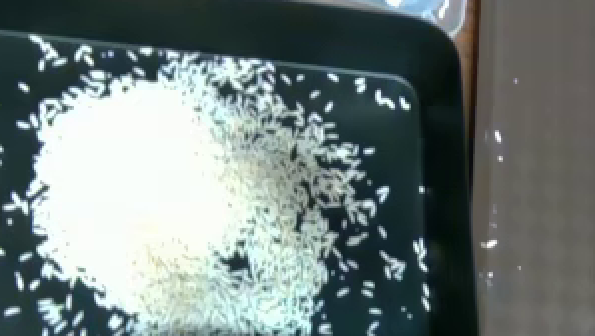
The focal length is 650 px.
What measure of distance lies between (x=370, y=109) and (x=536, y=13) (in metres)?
0.131

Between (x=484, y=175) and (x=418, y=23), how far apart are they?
86mm

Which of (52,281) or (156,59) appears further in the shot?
(156,59)

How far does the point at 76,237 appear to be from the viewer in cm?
30.7

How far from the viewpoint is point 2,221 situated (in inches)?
12.09

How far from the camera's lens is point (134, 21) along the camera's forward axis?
0.342 metres

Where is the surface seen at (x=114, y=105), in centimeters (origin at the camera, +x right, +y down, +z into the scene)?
(-8.8, -3.0, 33.7)

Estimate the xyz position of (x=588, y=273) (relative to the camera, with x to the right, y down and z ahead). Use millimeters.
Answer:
(155, 55, 326)

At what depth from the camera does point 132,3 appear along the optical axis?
0.334 m

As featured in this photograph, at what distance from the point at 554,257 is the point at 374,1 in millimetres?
172

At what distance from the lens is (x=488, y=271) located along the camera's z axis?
0.320 meters

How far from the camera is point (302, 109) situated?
1.145 feet

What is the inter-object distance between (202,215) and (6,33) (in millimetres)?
133

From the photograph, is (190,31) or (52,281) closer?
(52,281)

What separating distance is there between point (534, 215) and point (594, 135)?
0.069 m

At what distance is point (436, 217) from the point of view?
328mm

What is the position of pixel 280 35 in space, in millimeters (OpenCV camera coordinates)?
(-7, -67, 345)

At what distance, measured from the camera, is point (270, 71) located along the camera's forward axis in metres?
0.356

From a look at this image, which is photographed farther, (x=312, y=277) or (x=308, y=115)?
(x=308, y=115)

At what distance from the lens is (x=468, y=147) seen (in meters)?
0.352

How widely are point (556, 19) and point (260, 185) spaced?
21.5 cm
